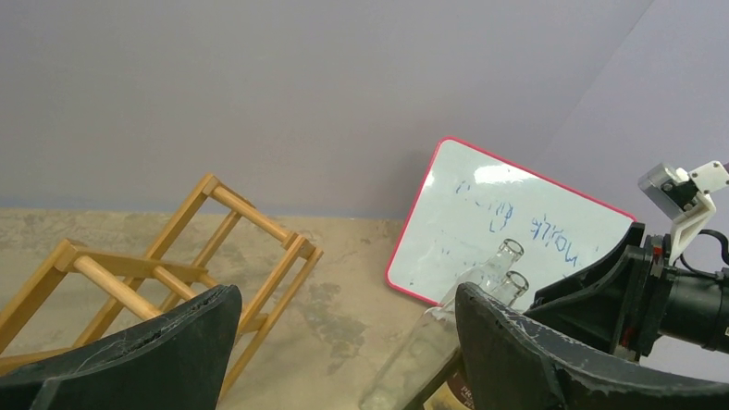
Question: Say how far the tool tip is from the bottle at (422, 355). (Unit: cm) Leave out the unit.
Answer: 34.3

